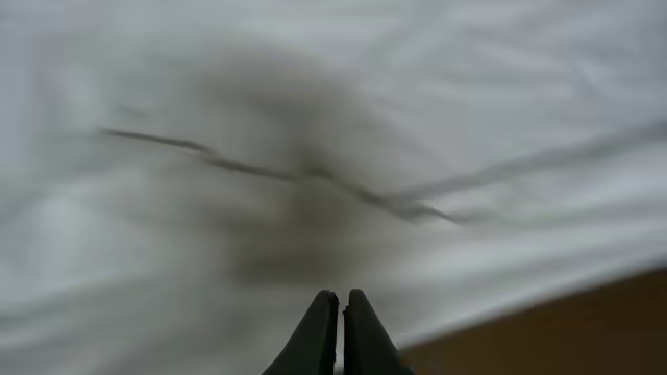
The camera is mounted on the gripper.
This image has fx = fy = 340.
What's the z-distance of the spot at [227, 64] from the camera? -> 24 centimetres
Tell me the distance from the viewpoint to the spot at [220, 226]. -> 20 centimetres
Find the distance between the spot at [95, 324] and the camera. -> 18 centimetres
How far does the camera sit from the spot at [178, 91]? -> 23 centimetres
